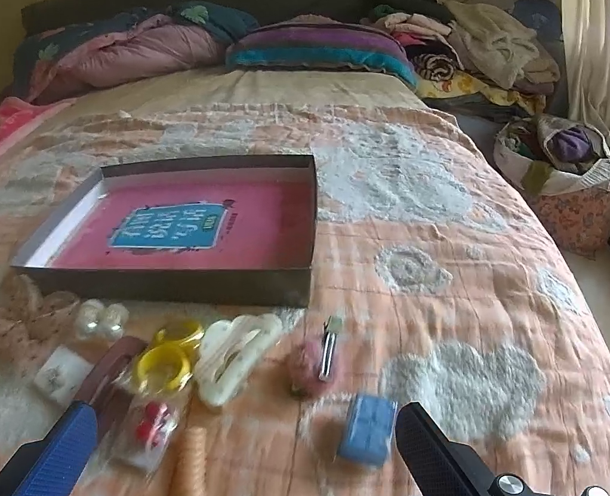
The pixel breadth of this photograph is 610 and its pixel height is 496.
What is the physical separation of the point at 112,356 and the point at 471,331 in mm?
288

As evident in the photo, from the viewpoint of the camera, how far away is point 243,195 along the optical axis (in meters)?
0.442

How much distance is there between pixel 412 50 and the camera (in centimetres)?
137.1

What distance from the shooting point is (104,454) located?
7.54 inches

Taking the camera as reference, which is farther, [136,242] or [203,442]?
[136,242]

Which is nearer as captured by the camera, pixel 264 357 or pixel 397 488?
pixel 397 488

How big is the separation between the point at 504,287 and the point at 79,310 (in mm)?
389

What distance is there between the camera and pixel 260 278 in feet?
0.914

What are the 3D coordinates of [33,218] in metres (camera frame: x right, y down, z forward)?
(-0.384, -0.058, 0.423)

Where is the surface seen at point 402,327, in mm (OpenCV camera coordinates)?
(80, 62, 285)

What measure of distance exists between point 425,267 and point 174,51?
4.180 ft

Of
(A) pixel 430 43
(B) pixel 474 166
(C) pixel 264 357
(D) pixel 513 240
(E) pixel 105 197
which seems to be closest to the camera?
(C) pixel 264 357

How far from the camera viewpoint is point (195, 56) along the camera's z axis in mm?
1214

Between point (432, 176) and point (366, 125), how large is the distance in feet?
0.750

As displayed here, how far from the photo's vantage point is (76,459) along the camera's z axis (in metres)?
0.079

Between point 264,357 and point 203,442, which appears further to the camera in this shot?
point 264,357

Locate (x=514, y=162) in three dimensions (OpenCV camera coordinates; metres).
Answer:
(0.820, -0.355, 1.234)

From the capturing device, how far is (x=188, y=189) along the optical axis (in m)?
0.458

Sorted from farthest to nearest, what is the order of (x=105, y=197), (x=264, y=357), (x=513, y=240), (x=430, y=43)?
(x=430, y=43) > (x=105, y=197) > (x=513, y=240) > (x=264, y=357)

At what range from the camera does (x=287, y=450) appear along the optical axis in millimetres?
205

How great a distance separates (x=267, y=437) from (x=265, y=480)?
30 millimetres

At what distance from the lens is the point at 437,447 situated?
0.283ft

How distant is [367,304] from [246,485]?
0.570 ft
